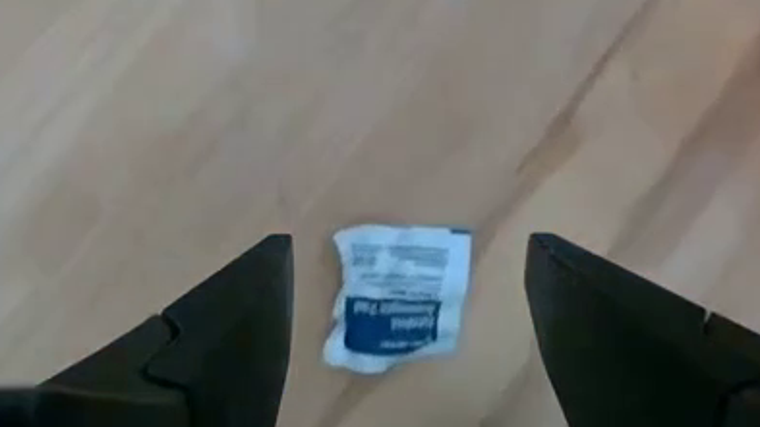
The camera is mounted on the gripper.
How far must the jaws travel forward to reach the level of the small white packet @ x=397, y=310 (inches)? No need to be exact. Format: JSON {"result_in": 3}
